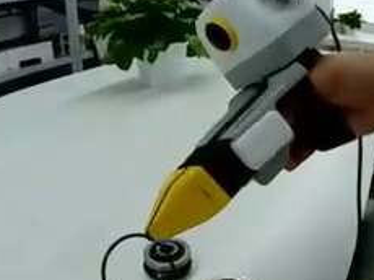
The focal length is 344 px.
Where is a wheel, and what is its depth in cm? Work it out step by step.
Location: (168, 259)
Opposite edges: (143, 261), (191, 261)
Size in pixels = 191 - 143 = 48 px
Real size ≈ 4.0 cm
Distance from the camera = focal length · real size / size in pixels = 344 · 4.0 / 48 = 28.7 cm
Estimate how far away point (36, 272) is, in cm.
29.1
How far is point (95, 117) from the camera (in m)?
0.727
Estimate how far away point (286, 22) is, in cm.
19.0
